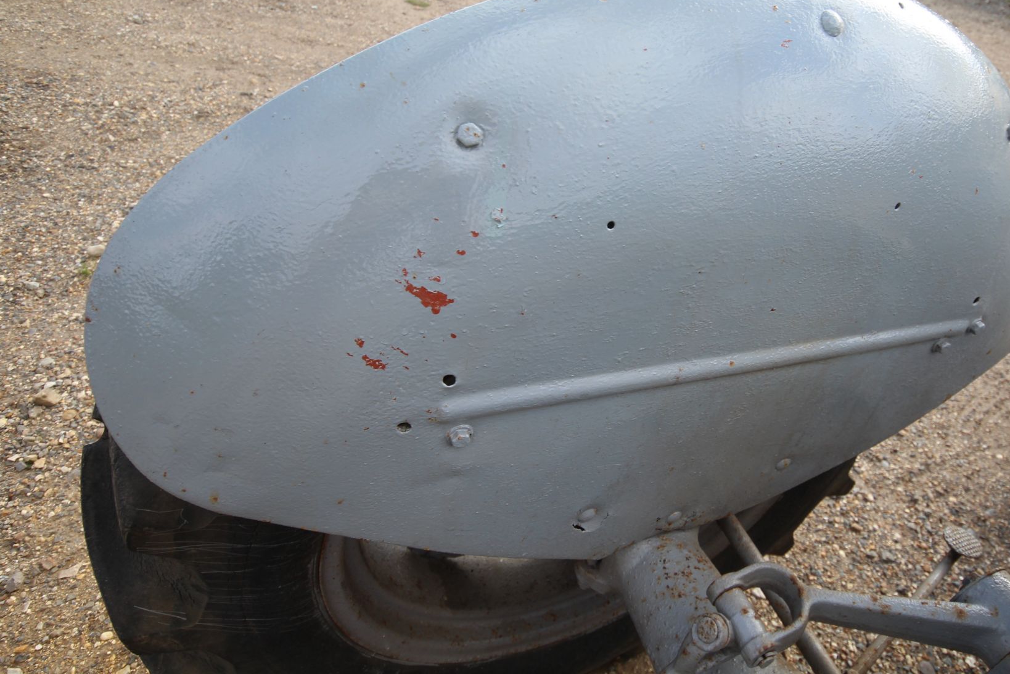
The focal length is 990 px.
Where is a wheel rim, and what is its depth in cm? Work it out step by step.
Position in the image: (454, 603)
Edges: (320, 591), (621, 615)
Apparent span = √((621 − 320)² + (615 − 591)²) = 302 px
True span ≈ 42.0 cm
Depth = focal length × true span ÷ apparent span = 990 × 42.0 ÷ 302 = 137.7 cm
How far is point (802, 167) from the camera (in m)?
1.169
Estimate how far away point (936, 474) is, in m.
1.888
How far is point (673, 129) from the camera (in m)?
1.133
